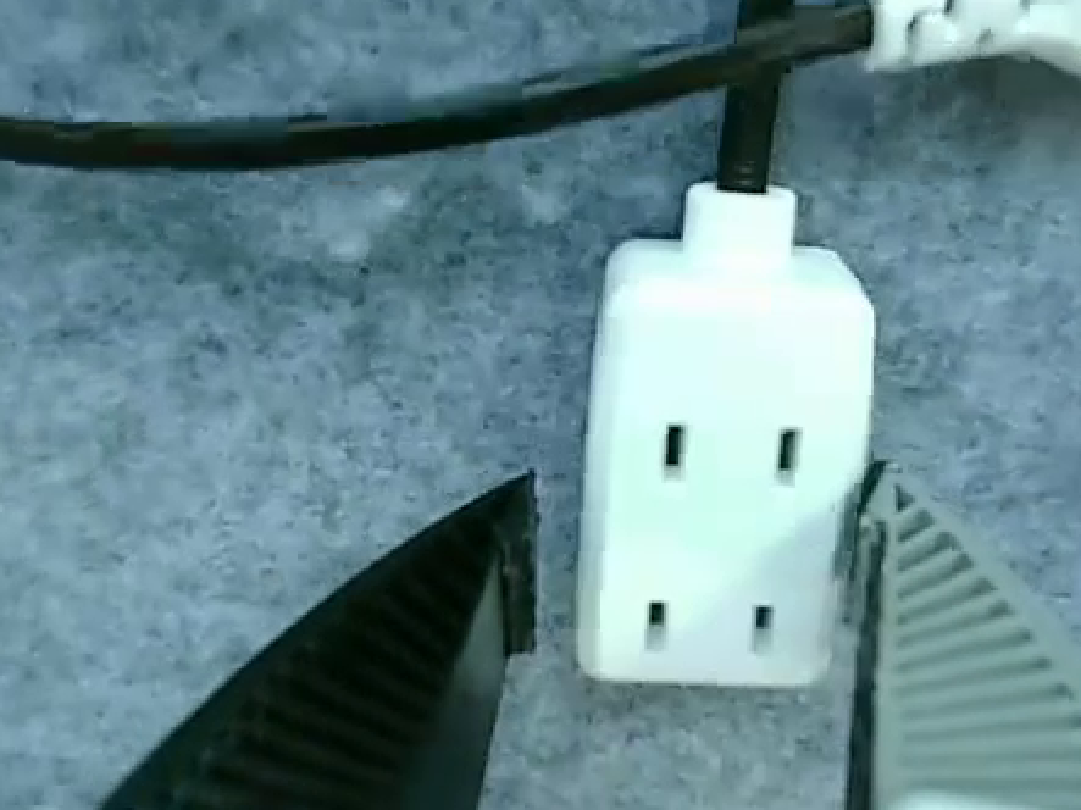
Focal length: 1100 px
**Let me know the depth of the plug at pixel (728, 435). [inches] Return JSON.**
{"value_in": 4.7}

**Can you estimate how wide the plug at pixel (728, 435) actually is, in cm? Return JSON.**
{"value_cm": 3.1}

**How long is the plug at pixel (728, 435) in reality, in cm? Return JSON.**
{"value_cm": 5.6}

